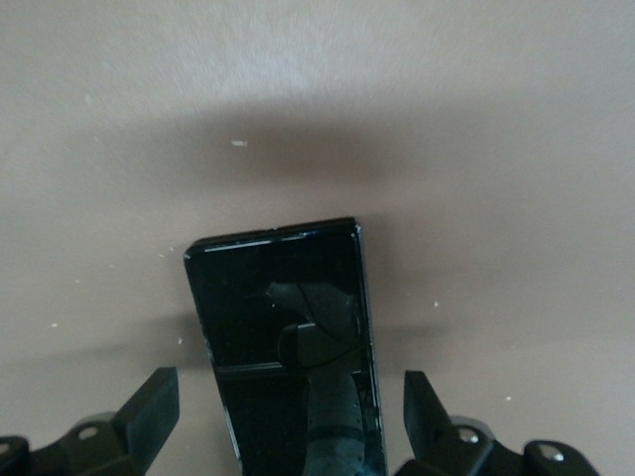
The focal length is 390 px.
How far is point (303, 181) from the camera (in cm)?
15.2
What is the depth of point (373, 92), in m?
0.142
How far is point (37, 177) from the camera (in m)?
0.147
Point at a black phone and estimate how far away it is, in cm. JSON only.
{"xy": [281, 297], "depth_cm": 15.7}
